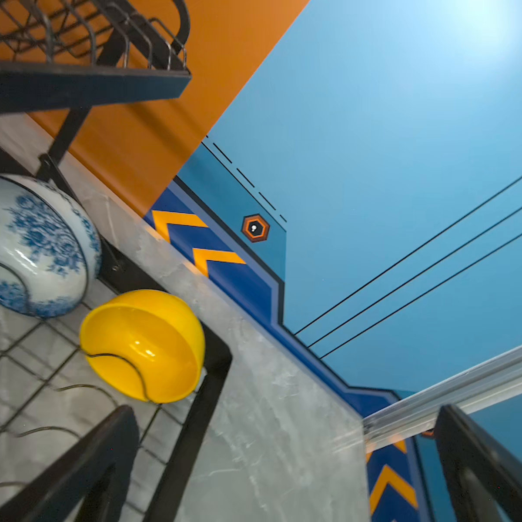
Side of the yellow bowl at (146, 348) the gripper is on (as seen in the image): right
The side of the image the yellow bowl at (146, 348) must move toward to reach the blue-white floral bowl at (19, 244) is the left.
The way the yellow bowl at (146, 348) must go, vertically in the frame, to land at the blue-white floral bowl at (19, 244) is up.
